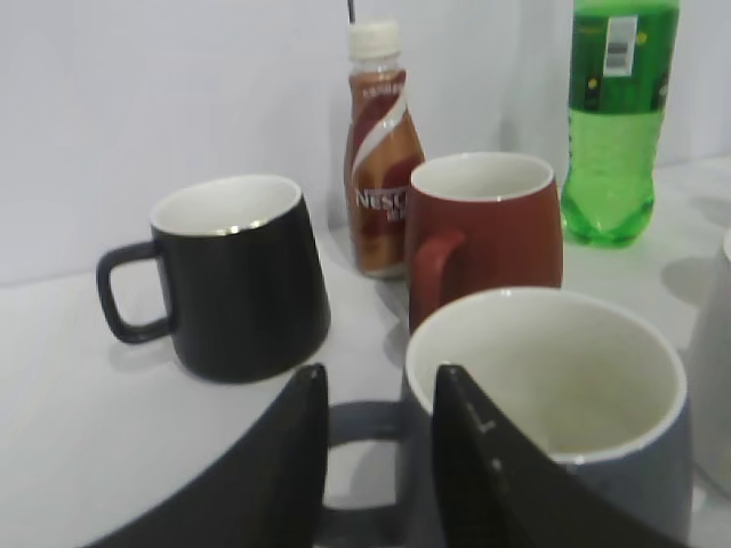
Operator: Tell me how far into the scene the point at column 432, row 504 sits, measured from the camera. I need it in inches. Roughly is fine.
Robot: About 6in
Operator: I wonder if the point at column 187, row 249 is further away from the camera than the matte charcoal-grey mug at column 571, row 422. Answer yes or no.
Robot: Yes
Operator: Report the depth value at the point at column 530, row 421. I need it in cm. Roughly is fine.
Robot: About 21cm
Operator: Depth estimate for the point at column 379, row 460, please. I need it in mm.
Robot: About 240mm
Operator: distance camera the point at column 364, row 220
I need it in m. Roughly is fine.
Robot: About 0.37m
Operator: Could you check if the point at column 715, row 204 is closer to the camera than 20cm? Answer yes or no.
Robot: No
